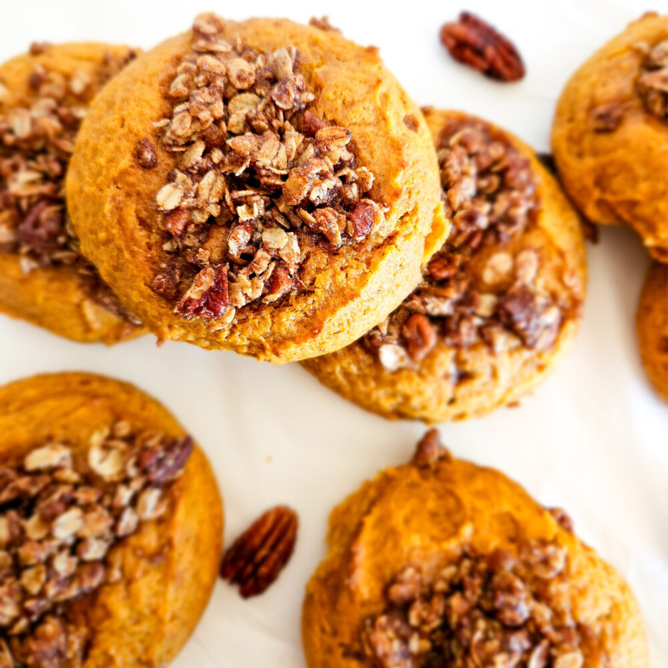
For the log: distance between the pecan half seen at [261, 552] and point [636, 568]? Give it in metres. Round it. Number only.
0.10
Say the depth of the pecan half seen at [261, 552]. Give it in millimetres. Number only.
244
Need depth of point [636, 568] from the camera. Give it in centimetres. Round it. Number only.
25
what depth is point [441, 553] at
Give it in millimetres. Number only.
223
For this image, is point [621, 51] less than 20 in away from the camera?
Yes.
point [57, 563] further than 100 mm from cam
Yes.
